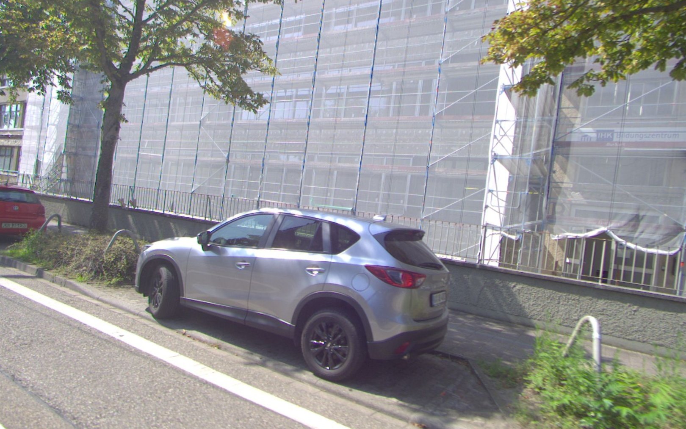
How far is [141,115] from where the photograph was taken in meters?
26.8

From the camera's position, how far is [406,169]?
1724cm

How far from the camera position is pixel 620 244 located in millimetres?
11957

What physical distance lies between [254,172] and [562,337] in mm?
17079

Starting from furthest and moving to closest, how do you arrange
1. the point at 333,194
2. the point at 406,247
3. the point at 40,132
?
the point at 40,132, the point at 333,194, the point at 406,247

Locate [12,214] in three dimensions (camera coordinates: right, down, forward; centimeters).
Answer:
(-816, -1, 1013)

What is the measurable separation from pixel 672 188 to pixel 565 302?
5.53m

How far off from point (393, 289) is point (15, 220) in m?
10.5

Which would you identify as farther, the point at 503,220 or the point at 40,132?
the point at 40,132

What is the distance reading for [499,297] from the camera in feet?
26.1

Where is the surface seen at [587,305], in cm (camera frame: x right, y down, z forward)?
(418, 150, 723)

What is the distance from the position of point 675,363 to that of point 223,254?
6.80 metres

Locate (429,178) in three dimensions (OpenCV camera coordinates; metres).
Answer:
(3.40, -1.37, 16.60)

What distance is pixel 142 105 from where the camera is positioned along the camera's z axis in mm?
26917

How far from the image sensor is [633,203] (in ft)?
38.4

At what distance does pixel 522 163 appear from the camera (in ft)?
40.0

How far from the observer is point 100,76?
8.11 metres

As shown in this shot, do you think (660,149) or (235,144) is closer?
(660,149)

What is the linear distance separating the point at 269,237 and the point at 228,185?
18.3m

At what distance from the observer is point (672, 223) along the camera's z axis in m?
11.2

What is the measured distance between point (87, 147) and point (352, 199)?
21.6m

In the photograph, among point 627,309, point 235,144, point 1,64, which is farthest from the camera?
point 235,144

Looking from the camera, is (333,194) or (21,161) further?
(21,161)
